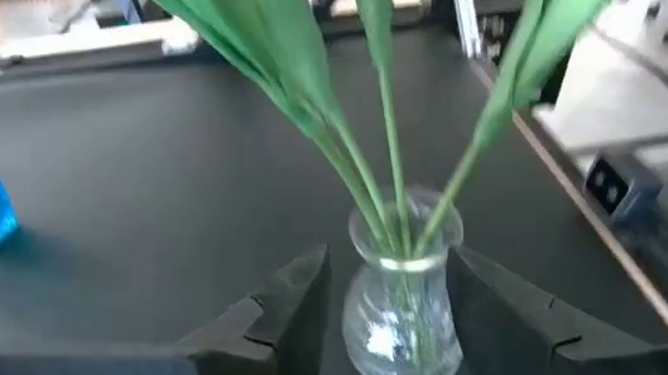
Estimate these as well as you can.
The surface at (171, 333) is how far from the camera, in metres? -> 0.309 metres
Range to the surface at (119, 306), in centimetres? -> 33.3 centimetres
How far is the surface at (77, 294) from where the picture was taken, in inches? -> 13.6 inches
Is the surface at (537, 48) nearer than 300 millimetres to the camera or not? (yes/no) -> Yes
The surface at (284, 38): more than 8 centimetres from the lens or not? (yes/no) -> Yes
